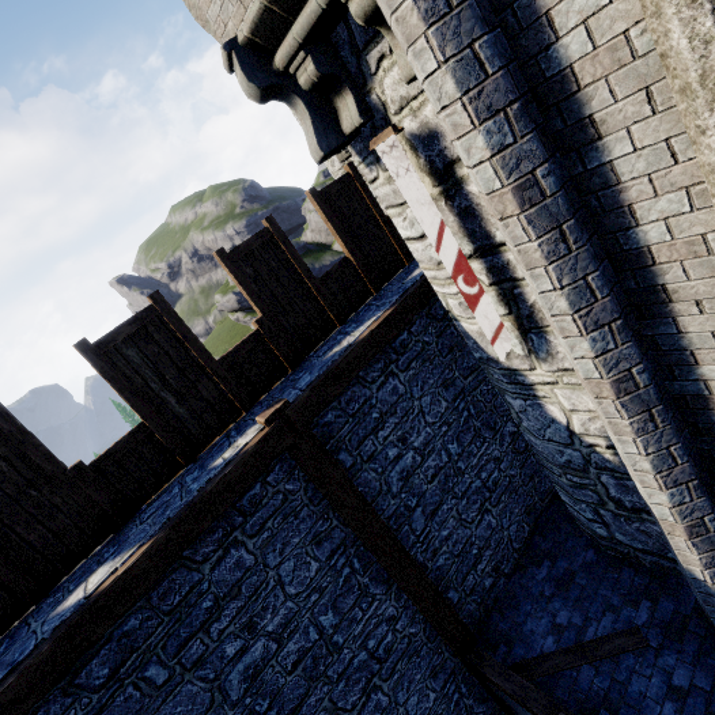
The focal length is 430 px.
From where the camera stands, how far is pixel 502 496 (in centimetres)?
765

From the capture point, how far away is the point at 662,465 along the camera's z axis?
425 centimetres

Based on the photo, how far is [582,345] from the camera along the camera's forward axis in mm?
3841

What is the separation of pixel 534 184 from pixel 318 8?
2.33 metres

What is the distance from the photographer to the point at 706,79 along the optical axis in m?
2.45

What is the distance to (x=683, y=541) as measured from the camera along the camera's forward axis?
15.5 feet

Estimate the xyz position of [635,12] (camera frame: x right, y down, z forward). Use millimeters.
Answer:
(1699, -2111, 2546)

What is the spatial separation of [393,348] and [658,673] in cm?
515

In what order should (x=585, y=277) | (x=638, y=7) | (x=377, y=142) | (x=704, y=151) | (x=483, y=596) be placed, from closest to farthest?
(x=638, y=7) < (x=704, y=151) < (x=585, y=277) < (x=377, y=142) < (x=483, y=596)

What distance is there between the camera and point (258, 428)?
213 inches

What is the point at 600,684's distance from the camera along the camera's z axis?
5800 mm

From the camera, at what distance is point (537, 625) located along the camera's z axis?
6777mm

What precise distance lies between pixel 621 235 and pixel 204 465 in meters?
5.06

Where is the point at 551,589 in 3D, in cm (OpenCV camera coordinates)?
(304, 362, 708)

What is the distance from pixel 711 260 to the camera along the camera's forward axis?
320 cm

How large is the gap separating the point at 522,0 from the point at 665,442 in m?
3.90

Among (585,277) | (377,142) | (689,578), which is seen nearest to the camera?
(585,277)

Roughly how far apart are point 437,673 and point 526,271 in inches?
245

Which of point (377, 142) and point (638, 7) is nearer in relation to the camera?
point (638, 7)

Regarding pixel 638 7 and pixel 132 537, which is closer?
pixel 638 7

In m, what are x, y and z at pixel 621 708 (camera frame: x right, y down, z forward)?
(3.17, 4.20, 5.50)

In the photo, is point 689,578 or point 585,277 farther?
point 689,578

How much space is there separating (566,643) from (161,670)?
530cm
